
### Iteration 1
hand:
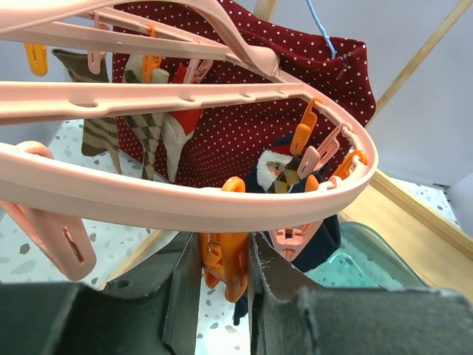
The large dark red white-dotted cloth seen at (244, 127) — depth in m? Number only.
0.425

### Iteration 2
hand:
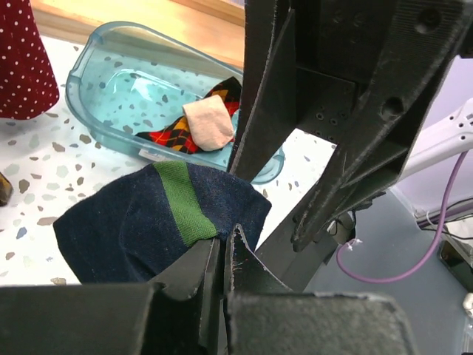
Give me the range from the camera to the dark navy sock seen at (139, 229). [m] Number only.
0.128

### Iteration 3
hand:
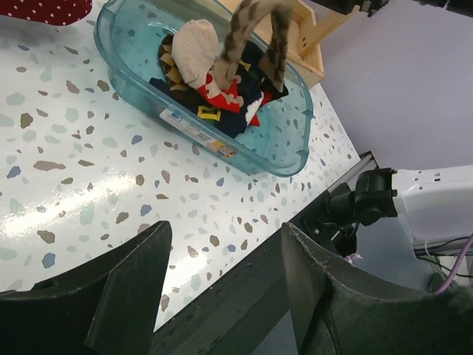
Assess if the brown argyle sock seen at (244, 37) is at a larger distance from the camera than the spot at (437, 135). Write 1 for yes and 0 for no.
0

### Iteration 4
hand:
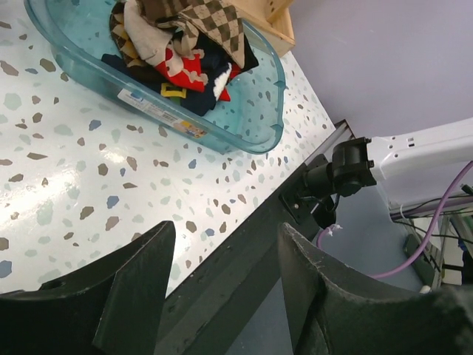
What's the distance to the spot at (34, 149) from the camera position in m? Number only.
0.319
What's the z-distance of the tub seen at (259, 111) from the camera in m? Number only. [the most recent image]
0.574
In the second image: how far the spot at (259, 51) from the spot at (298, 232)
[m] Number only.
0.093
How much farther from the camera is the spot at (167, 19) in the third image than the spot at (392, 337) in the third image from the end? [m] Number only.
0.484
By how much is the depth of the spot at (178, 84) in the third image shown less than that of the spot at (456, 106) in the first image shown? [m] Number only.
0.255
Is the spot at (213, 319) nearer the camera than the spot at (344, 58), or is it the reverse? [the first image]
spot at (344, 58)
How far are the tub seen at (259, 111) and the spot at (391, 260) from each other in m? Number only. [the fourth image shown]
0.526
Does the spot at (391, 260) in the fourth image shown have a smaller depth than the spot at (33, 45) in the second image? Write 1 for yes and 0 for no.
0
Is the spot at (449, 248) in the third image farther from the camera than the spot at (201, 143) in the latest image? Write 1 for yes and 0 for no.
1
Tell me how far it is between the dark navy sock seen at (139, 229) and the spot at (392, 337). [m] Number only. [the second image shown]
0.115
